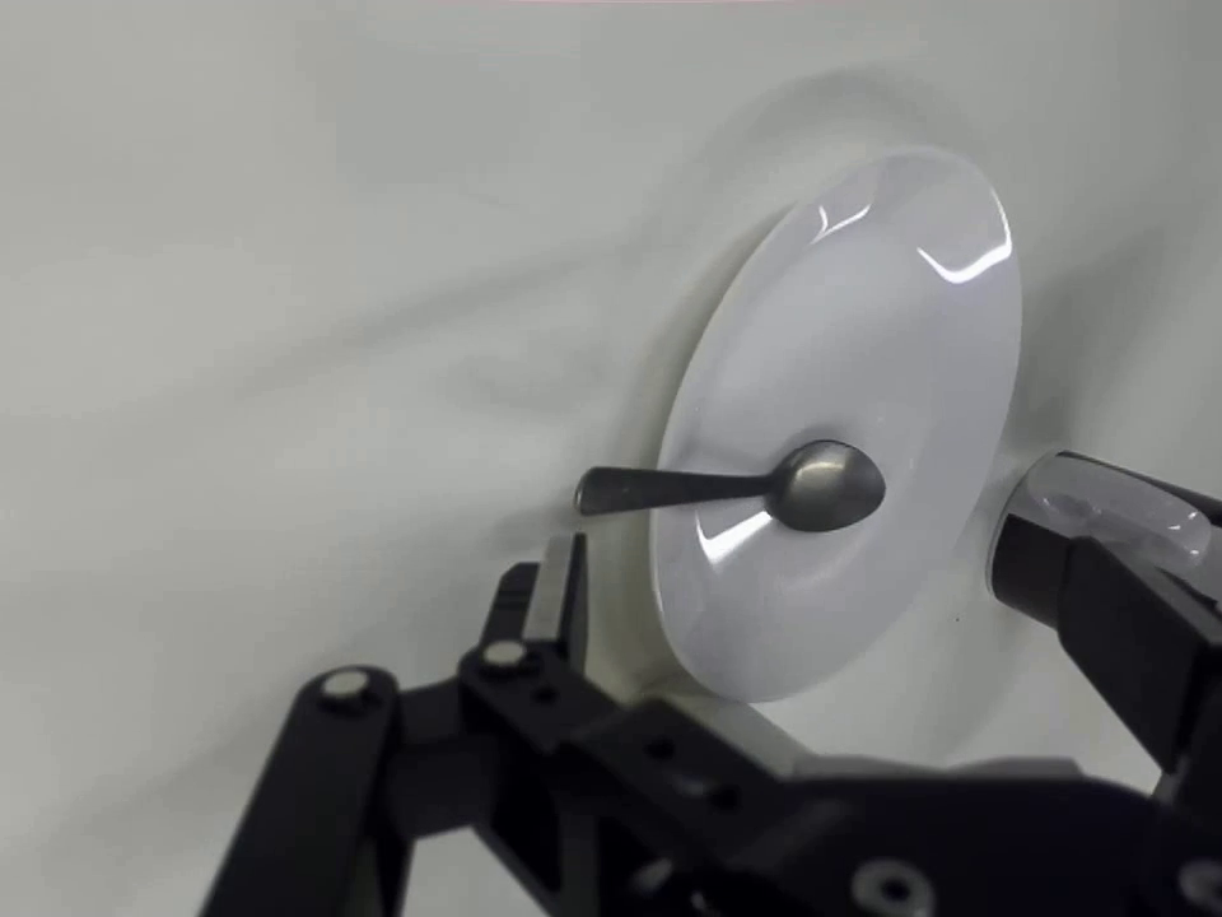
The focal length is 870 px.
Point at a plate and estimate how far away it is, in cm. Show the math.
Location: (854, 339)
Edges: (711, 688), (961, 160)
Apparent size = √((961 - 711)² + (688 - 160)²) = 584 px
Physical size ≈ 18.5 cm
Distance = focal length · physical size / apparent size = 870 · 18.5 / 584 = 27.6 cm
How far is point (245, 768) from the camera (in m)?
0.200
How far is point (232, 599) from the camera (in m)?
0.183
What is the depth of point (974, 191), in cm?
28.2
